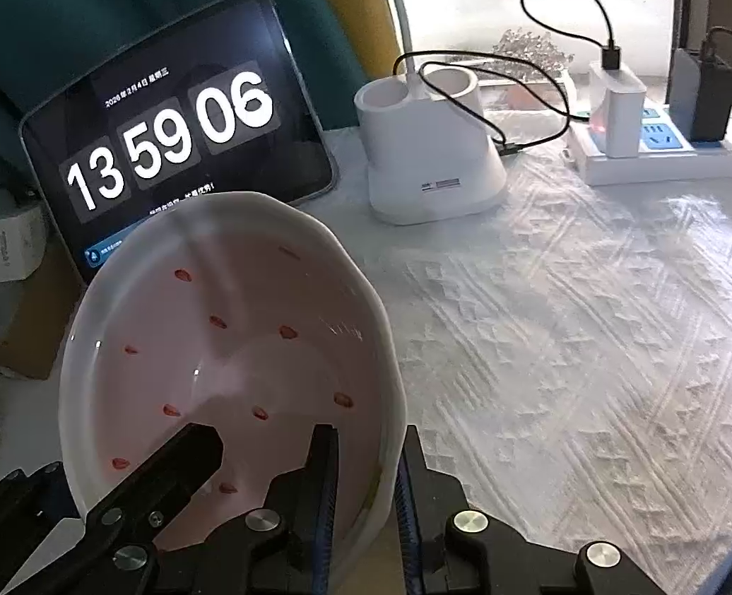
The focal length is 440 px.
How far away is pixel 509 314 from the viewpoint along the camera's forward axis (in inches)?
9.68

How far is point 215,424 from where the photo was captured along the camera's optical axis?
15.3 centimetres

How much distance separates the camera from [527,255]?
0.27 metres

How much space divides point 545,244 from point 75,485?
0.28 meters

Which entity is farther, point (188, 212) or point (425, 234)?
point (425, 234)

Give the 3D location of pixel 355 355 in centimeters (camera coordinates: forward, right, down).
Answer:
(13.3, -0.3, 1.8)

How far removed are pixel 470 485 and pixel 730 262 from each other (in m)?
0.23

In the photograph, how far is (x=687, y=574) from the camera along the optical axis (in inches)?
5.31

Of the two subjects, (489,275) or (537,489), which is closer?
(537,489)

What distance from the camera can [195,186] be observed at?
1.046 feet

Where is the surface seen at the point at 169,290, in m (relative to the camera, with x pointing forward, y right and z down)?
(0.142, -0.069, -0.003)

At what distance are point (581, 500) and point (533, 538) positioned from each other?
0.03 m

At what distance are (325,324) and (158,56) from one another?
0.923 ft

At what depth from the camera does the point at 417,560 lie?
0.228 feet

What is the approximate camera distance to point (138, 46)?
26.7cm

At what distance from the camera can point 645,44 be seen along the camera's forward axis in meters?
0.70

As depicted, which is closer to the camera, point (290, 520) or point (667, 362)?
point (290, 520)

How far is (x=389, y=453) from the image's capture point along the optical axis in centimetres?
9.2

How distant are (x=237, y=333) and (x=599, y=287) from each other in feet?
0.68

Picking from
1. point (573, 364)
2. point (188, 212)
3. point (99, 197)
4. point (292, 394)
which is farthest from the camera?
point (99, 197)

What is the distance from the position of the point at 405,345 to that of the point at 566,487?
0.12 meters

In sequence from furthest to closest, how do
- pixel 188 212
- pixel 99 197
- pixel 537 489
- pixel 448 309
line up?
pixel 99 197 > pixel 448 309 > pixel 537 489 > pixel 188 212

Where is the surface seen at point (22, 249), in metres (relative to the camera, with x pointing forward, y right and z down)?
(0.267, -0.273, -0.043)
